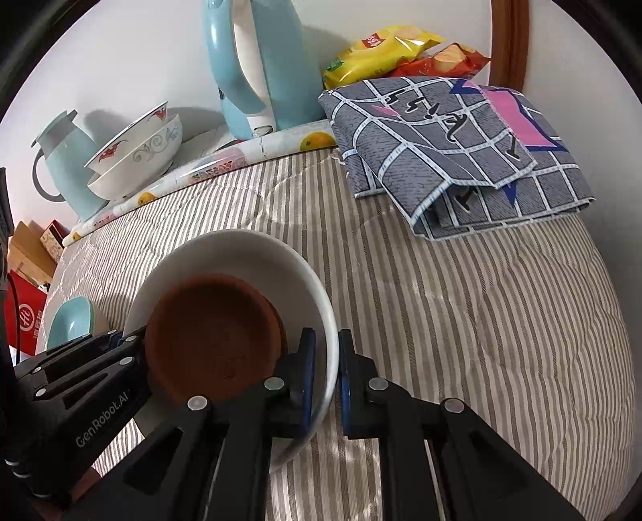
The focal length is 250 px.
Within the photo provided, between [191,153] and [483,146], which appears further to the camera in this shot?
[191,153]

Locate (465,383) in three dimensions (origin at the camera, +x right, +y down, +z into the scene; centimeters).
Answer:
(8.5, 6.8, 12.3)

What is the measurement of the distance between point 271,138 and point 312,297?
0.21 m

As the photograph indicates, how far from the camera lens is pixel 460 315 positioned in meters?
0.14

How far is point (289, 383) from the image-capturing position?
7.8cm

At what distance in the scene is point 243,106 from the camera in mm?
209

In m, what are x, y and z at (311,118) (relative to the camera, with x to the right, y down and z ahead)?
(-0.018, -0.197, 0.268)

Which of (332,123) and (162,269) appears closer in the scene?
(162,269)

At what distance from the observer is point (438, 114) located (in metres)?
0.18

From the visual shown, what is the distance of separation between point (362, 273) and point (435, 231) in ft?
0.22

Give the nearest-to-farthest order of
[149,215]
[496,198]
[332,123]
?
[496,198] → [332,123] → [149,215]

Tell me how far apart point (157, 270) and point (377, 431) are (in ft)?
0.44

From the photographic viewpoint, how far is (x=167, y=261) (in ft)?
0.39

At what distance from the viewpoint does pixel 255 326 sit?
114 millimetres

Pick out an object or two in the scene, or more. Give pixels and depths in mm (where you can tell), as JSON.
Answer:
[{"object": "white bowl", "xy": [241, 253], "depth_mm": 126}, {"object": "folded grey checked cloth", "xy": [458, 148], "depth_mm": 174}, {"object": "blue jug", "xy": [66, 168]}, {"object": "brown dish", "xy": [209, 333], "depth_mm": 115}]

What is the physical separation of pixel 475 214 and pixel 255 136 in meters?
0.26

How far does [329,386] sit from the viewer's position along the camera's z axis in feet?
0.27

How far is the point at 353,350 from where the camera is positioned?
93mm
